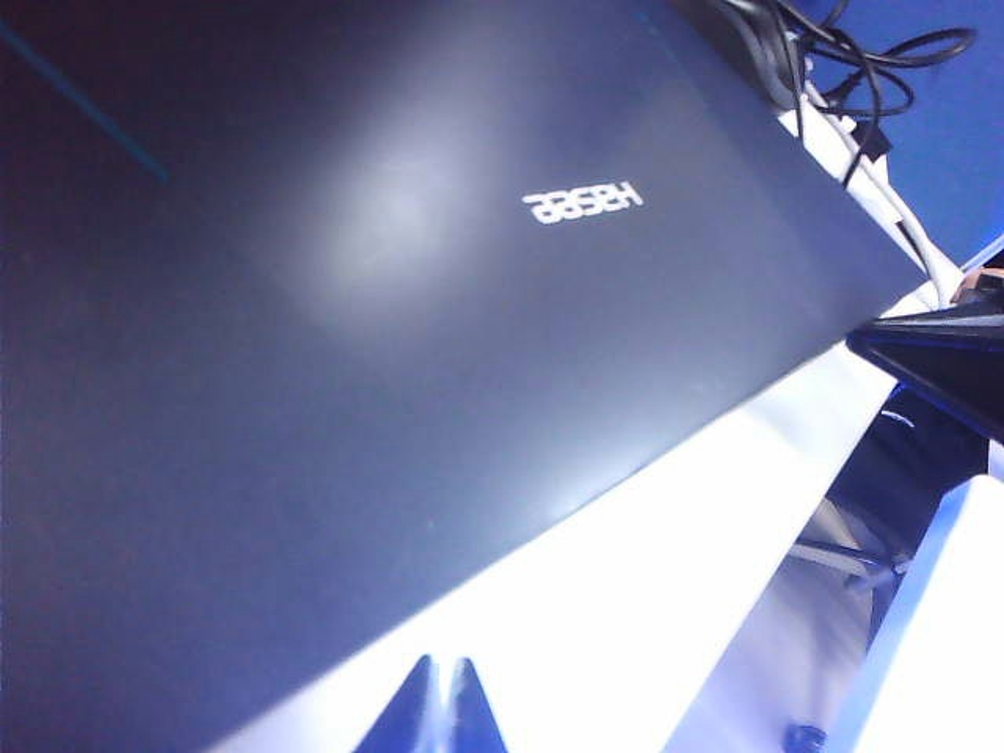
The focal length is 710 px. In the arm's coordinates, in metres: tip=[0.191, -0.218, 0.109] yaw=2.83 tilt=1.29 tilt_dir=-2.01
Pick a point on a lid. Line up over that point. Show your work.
Lid: at (394, 347)
Spot straight below the gripper: (413, 696)
Error right in the picture: about -0.014 m
Error up in the picture: about 0.062 m
Picture right, in the arm's axes = (cos(yaw), sin(yaw)) = (cos(2.83), sin(2.83)) = (-0.952, 0.307)
Picture up, in the arm's axes = (-sin(yaw), cos(yaw)) = (-0.307, -0.952)
Move = error right * picture right + error up * picture up = -0.014 * (-0.952, 0.307) + 0.062 * (-0.307, -0.952) = (-0.006, -0.063) m
Goal = tip + move = (0.191, -0.218) + (-0.006, -0.063) = (0.185, -0.281) m
Length of the move = sqrt((-0.006)^2 + (-0.063)^2) = 0.063 m
Lined up already (within 0.02 m)? 0.063 >= 0.02, so no
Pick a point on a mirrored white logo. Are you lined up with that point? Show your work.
Mirrored white logo: at (584, 203)
Spot straight below the gripper: (413, 696)
Error right in the picture: about 0.032 m
Error up in the picture: about 0.142 m
Picture right, in the arm's axes = (cos(yaw), sin(yaw)) = (cos(2.83), sin(2.83)) = (-0.952, 0.307)
Picture up, in the arm's axes = (-sin(yaw), cos(yaw)) = (-0.307, -0.952)
Move = error right * picture right + error up * picture up = 0.032 * (-0.952, 0.307) + 0.142 * (-0.307, -0.952) = (-0.074, -0.125) m
Goal = tip + move = (0.191, -0.218) + (-0.074, -0.125) = (0.117, -0.343) m
Length of the move = sqrt((-0.074)^2 + (-0.125)^2) = 0.145 m
Lined up (within 0.02 m)? 0.145 >= 0.02, so no
